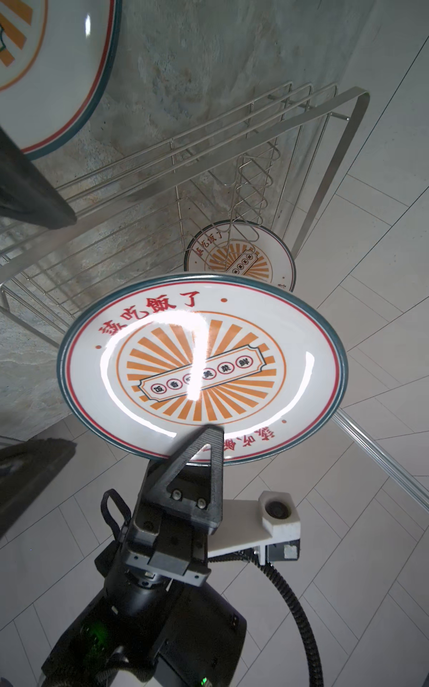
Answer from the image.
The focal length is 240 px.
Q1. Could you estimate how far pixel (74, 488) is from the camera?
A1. In camera coordinates, pixel (74, 488) has a depth of 643 millimetres.

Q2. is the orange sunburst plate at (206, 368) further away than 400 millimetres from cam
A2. No.

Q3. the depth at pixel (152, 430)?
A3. Relative to the camera, pixel (152, 430) sits at a depth of 201 millimetres.

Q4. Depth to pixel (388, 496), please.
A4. Seen from the camera, pixel (388, 496) lies at a depth of 710 millimetres.

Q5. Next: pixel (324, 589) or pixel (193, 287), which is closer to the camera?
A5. Of pixel (324, 589) and pixel (193, 287), the camera is closer to pixel (193, 287).

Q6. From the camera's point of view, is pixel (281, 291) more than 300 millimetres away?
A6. No.

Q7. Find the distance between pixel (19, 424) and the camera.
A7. Looking through the camera, pixel (19, 424) is about 537 millimetres away.

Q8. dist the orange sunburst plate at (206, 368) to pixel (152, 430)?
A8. A string stretched from the orange sunburst plate at (206, 368) to pixel (152, 430) would measure 77 millimetres.

